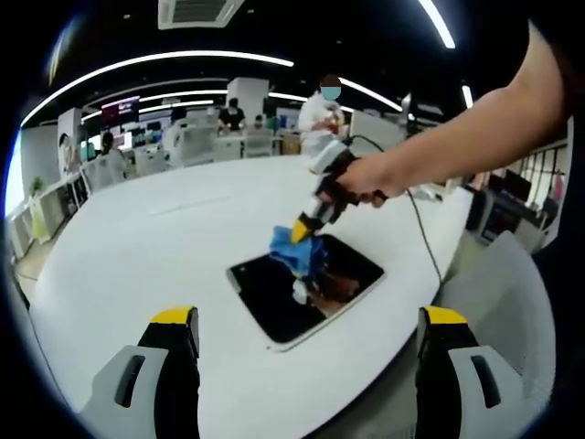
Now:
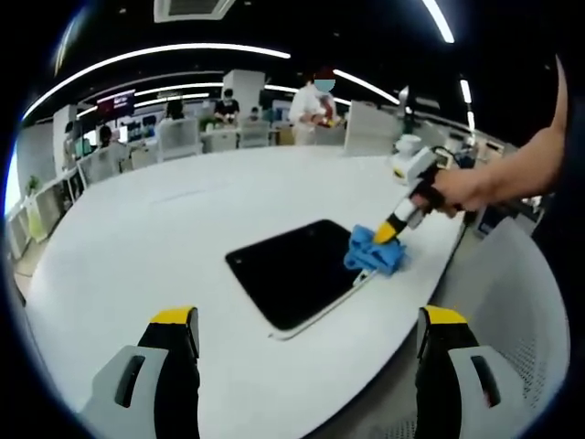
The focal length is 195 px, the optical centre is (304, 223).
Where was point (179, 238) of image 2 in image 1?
[182, 249]
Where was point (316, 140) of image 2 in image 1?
hidden
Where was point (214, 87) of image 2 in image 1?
[218, 94]
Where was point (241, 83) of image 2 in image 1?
[246, 91]
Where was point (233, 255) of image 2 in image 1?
[234, 268]
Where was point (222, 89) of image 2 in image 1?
[227, 96]
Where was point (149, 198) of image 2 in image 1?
[153, 208]
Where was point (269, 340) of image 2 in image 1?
[266, 352]
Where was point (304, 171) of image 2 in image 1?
[307, 181]
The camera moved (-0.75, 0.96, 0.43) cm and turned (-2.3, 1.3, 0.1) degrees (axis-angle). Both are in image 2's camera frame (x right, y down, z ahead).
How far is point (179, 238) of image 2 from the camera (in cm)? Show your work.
Match in image 1: (182, 249)
Lens distortion: too large to triangulate
Depth by eye ~ 31.0 cm
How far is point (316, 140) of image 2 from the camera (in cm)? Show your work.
Match in image 1: hidden, so can't triangulate
Depth by eye ~ 157.1 cm
